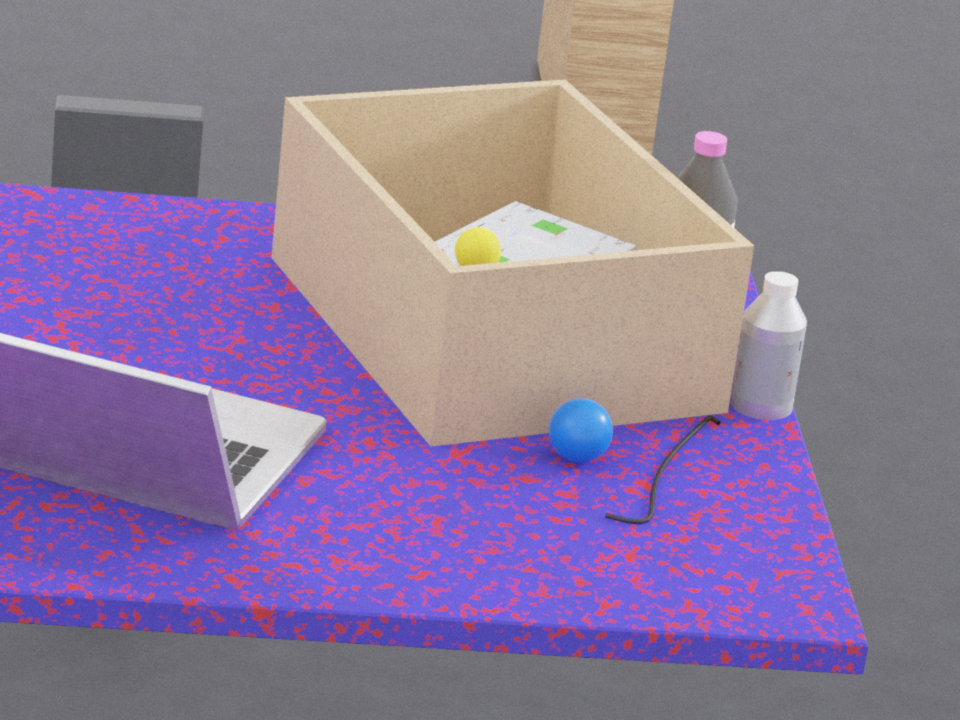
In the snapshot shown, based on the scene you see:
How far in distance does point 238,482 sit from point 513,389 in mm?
281

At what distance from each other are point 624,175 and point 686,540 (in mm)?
481

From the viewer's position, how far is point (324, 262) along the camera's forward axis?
306.5cm

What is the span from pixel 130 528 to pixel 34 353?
191 mm

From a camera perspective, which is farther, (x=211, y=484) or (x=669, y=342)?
(x=669, y=342)

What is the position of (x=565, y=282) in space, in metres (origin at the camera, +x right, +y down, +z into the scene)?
(0.075, -0.068, 2.852)

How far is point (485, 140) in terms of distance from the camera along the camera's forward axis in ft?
10.56

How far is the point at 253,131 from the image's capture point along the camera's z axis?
5.73 m

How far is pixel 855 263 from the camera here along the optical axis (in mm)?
5491

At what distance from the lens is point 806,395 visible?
16.460 ft

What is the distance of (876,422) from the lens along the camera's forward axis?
495.9 cm

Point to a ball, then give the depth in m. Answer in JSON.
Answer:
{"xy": [477, 247], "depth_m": 2.939}

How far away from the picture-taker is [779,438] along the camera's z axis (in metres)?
2.96

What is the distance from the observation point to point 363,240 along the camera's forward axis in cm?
297.1

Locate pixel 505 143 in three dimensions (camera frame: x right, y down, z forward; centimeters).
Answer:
(2.5, -21.6, 323.1)

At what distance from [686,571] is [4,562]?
0.57 meters

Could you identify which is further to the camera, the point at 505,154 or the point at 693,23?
the point at 693,23

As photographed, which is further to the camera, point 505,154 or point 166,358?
point 505,154
